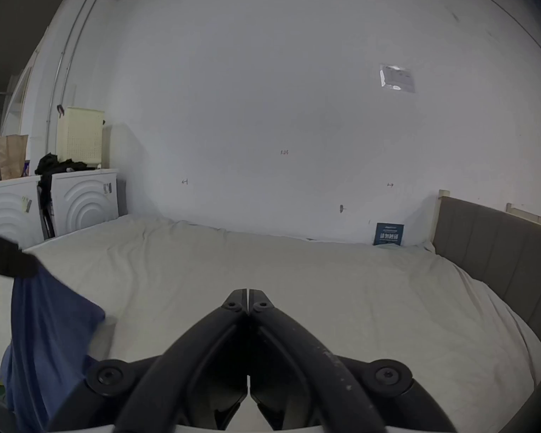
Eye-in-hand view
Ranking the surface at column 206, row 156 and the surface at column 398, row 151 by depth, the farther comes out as the surface at column 206, row 156.
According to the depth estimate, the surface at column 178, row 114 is 1136mm from the camera.
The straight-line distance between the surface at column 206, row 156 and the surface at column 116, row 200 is 827mm.
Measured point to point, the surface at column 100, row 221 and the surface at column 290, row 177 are 1349mm apart.
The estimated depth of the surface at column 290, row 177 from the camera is 1089mm.
